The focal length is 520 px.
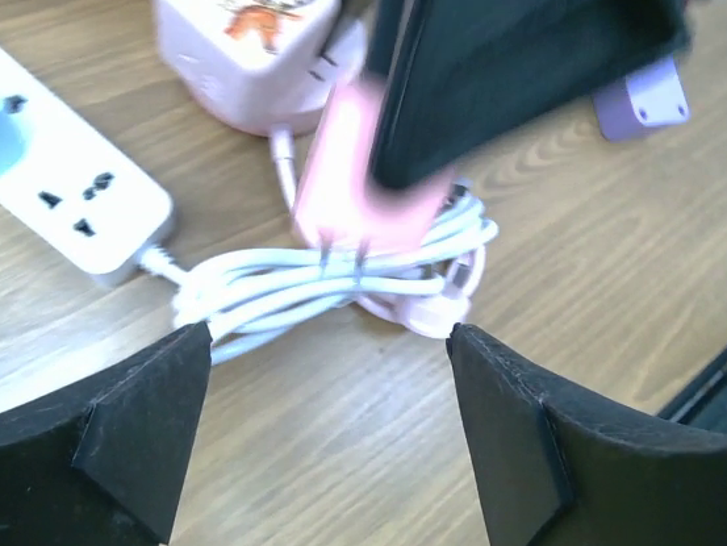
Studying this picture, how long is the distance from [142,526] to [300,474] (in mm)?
166

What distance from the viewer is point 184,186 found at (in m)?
0.27

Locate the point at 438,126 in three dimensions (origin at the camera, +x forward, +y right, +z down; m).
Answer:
(0.128, 0.019, -0.036)

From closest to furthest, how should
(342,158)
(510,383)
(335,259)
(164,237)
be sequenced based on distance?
1. (510,383)
2. (342,158)
3. (335,259)
4. (164,237)

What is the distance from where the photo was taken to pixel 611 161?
1.203 feet

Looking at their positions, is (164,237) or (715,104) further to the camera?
(715,104)

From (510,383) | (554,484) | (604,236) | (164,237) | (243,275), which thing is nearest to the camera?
(554,484)

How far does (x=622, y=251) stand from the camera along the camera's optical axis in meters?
0.35

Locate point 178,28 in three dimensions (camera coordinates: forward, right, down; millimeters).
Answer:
(202, -74, -97)

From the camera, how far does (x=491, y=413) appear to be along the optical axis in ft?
0.37

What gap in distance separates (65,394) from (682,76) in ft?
1.56

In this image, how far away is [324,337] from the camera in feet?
0.90

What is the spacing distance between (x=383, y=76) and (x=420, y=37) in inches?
1.22

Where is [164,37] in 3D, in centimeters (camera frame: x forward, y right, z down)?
(21.7, -8.5, -10.0)

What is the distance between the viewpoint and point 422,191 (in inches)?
5.61

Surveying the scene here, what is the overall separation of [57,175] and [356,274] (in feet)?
0.45

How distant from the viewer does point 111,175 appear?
0.23 meters

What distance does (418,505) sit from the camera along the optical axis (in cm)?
27.6

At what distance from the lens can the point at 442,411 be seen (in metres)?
0.29

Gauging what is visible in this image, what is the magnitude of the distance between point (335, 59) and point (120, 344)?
0.594 ft

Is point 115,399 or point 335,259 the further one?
point 335,259

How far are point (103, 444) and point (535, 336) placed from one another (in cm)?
27.9

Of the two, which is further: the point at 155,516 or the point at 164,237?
the point at 164,237
